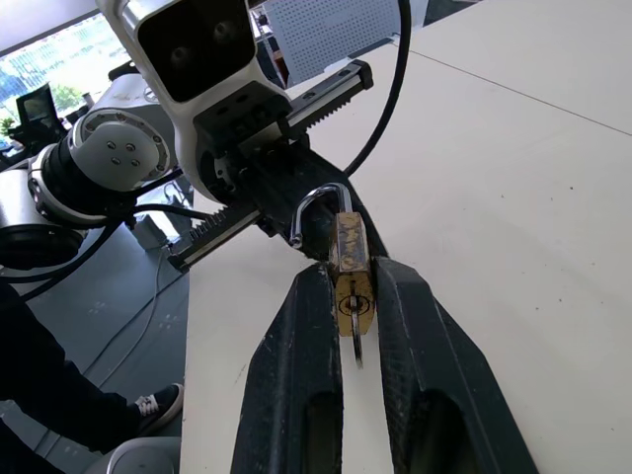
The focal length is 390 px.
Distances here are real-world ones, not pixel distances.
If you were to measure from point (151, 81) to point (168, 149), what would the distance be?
0.104 metres

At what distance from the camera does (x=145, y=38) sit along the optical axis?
0.135m

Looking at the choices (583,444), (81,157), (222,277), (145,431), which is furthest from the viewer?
(145,431)

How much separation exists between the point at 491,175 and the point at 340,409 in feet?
0.967

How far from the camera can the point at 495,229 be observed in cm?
26.5

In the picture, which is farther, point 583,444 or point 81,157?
point 81,157

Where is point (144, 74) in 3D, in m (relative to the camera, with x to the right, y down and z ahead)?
(-0.064, -0.062, 0.149)

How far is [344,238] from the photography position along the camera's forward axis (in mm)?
99

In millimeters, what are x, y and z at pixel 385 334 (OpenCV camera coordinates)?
(14, 19, 75)

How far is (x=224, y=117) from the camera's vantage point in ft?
0.535

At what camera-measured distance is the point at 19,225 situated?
27.1 cm

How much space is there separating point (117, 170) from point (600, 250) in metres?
0.305

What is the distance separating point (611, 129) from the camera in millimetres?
298

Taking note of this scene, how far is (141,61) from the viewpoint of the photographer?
0.467 feet

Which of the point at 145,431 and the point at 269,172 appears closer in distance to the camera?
the point at 269,172

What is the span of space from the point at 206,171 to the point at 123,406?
100.0cm

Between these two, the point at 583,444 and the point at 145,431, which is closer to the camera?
the point at 583,444

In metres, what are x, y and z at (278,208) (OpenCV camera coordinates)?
(-0.013, -0.011, 0.153)

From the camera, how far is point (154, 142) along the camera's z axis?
0.245 meters

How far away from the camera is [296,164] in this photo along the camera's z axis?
0.166 metres

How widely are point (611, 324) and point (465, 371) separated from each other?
0.595 feet

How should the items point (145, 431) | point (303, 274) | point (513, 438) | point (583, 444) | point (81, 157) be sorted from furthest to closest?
point (145, 431), point (81, 157), point (583, 444), point (303, 274), point (513, 438)

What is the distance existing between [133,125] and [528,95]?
0.363 metres
